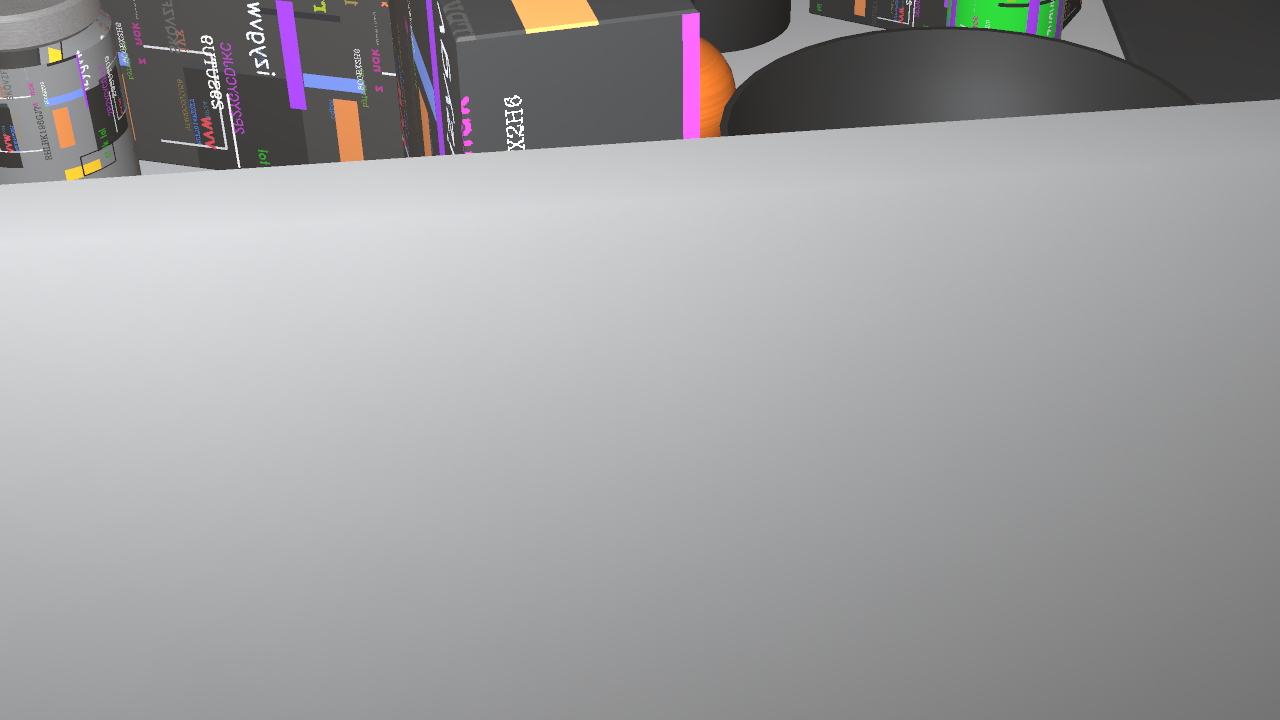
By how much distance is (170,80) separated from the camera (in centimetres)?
81.0

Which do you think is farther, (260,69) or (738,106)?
(260,69)

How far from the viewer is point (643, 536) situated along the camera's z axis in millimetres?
345

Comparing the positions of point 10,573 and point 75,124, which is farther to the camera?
point 75,124

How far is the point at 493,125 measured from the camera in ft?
1.499

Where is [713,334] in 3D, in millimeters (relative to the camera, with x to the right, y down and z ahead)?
(13, -4, 320)

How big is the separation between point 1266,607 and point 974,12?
50.0cm

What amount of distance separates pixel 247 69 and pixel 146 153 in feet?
0.249

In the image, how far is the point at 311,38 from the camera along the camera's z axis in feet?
2.550

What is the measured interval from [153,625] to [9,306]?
73 mm

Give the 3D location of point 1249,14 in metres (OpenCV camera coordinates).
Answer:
(0.309, -0.175, 0.927)

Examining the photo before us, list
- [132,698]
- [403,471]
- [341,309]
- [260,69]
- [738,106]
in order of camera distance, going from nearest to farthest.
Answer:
1. [341,309]
2. [403,471]
3. [132,698]
4. [738,106]
5. [260,69]

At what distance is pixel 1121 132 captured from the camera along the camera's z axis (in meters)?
0.320

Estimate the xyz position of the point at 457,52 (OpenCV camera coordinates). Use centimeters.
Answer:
(-4.4, -7.5, 44.4)

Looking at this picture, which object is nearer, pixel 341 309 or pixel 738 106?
pixel 341 309

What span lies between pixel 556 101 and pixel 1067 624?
0.182m

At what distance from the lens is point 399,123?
0.789 metres

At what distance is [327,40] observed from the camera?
0.775 m

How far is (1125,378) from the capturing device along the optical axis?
0.336 meters

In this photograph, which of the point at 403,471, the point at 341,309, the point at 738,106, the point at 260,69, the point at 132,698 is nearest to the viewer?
the point at 341,309

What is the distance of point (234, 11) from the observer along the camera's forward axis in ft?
2.560

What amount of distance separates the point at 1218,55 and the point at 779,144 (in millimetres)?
635

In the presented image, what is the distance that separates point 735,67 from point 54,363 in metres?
0.635
